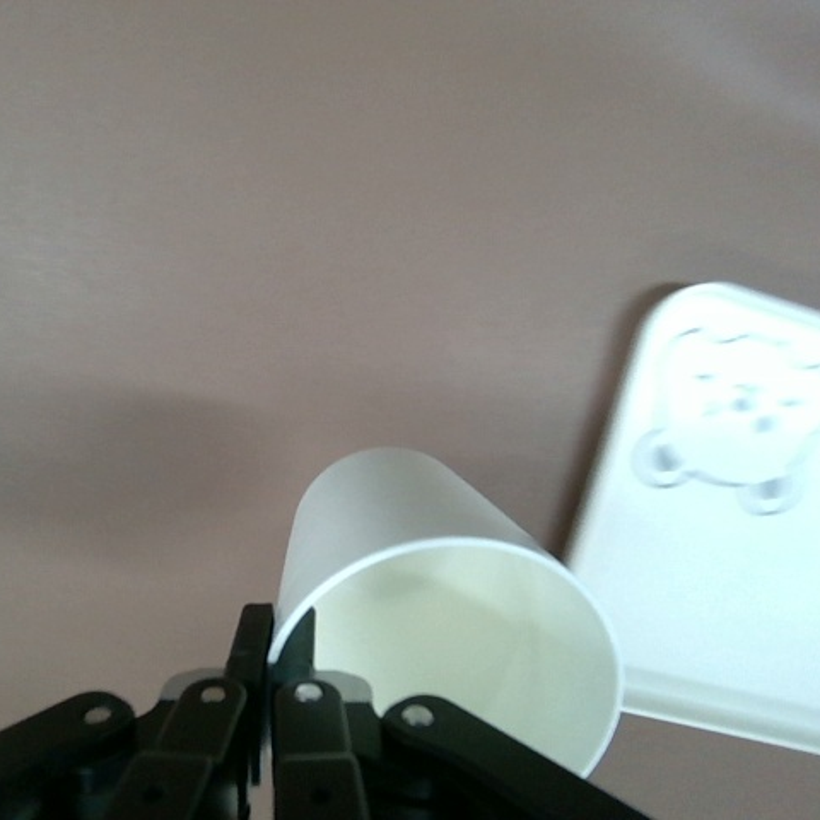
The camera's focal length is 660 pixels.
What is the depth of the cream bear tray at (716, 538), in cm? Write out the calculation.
True size: about 23.4 cm
Edge pixels: (714, 284), (714, 728)
Size in pixels = 728 - 284 = 444 px
Depth = focal length * true size / size in pixels = 660 * 23.4 / 444 = 34.8 cm
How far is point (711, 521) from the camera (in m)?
0.342
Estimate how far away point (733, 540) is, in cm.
34.5
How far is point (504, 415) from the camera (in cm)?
32.8
